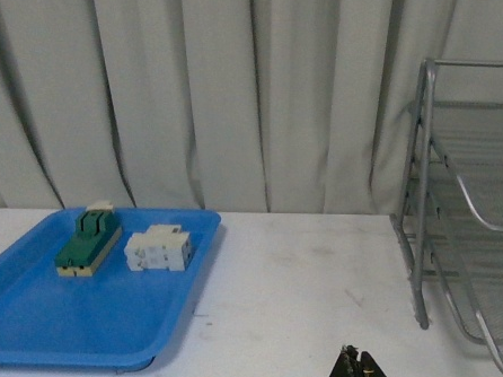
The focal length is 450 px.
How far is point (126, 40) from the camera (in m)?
0.59
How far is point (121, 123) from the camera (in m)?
0.66
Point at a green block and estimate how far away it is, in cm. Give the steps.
Pixel: (88, 240)
Edges: (74, 232), (108, 255)
Size in the image = √((108 − 74)² + (255 − 232)²) = 41 px
Real size ≈ 5.8 cm
Distance = focal length × real size ÷ size in the image = 450 × 5.8 ÷ 41 = 63.7 cm
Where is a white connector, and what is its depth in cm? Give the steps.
Pixel: (157, 247)
Edges: (125, 247), (191, 247)
Size in the image = 191 − 125 = 66 px
Real size ≈ 8.4 cm
Distance = focal length × real size ÷ size in the image = 450 × 8.4 ÷ 66 = 57.3 cm
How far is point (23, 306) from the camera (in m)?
0.54
